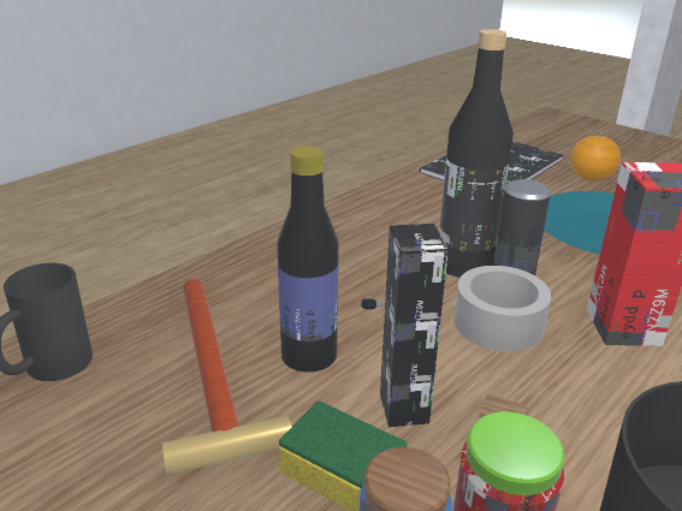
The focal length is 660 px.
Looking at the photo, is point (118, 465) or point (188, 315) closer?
point (118, 465)

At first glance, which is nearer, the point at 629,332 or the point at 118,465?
the point at 118,465

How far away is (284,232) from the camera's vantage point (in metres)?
0.623

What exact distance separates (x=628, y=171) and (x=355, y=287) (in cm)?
34.1

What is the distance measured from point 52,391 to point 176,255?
1635 millimetres

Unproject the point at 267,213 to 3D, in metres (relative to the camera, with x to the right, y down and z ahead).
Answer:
(-0.284, -0.163, 2.548)

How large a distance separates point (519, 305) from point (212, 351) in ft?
1.184

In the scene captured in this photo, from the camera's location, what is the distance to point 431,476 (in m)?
0.434

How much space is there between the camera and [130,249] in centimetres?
229.1

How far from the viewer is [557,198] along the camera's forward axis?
1.023 meters

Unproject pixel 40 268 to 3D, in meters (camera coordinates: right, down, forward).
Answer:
(-0.305, 0.013, 0.670)

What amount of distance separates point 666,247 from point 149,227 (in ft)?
6.723

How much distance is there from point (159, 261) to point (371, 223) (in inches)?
55.51

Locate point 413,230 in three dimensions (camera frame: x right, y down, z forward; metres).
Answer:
(0.061, -0.021, 0.552)

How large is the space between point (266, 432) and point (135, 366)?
19.1 centimetres

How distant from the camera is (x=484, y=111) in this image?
2.458 ft

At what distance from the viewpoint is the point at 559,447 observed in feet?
1.502

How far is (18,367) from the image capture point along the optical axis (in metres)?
0.640

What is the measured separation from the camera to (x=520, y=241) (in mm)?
779

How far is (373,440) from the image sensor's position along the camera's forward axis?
0.551 metres
